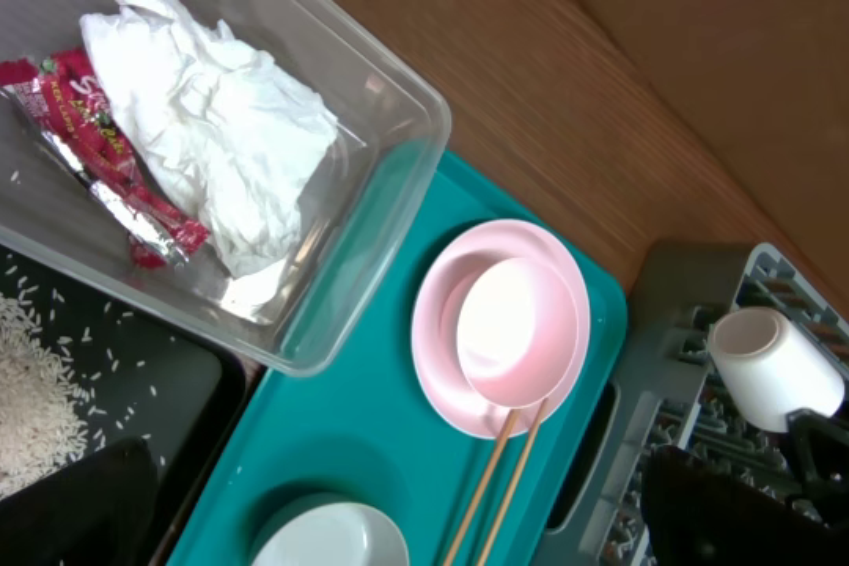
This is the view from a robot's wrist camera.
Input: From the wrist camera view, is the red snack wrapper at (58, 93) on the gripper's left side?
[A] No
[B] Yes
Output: [B]
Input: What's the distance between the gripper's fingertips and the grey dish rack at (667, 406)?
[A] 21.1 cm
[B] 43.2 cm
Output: [B]
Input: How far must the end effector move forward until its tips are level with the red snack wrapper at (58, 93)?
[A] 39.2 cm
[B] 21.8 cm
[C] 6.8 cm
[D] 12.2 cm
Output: [B]
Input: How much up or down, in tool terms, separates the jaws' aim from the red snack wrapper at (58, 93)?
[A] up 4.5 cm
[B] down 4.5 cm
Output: [A]
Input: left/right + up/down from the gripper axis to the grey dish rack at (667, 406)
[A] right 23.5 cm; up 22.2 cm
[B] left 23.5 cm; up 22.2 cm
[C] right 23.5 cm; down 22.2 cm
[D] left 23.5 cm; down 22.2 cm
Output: [C]
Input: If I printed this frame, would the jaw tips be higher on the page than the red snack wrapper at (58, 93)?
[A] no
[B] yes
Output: [A]
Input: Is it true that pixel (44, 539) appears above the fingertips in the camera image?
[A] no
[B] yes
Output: [A]
